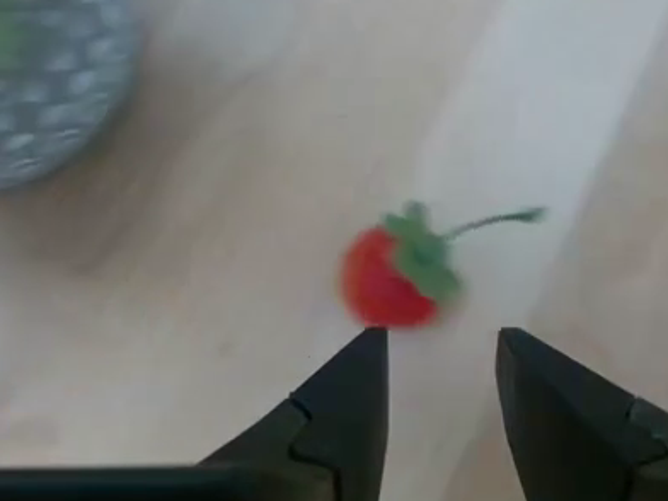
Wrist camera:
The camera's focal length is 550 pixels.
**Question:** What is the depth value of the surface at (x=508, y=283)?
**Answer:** 13.9 cm

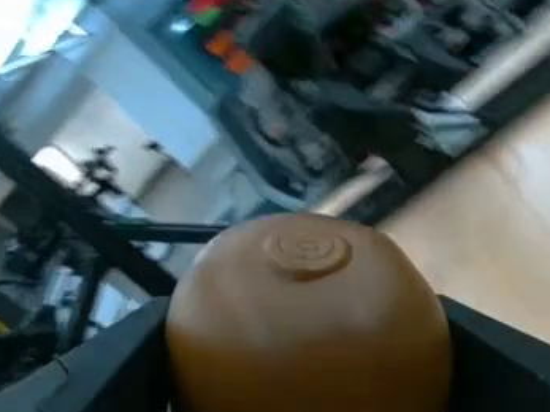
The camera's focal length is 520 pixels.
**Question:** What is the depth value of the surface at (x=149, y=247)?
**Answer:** 68.9 cm

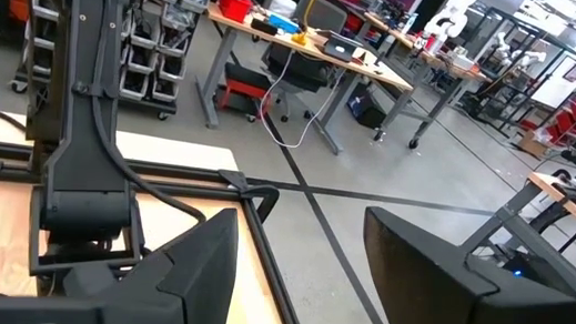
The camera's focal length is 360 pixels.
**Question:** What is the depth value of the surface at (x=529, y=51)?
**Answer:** 521.7 cm

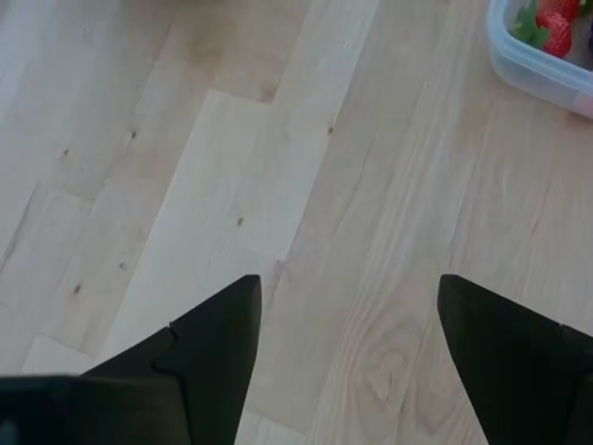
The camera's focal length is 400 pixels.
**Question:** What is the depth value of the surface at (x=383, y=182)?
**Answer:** 25.4 cm

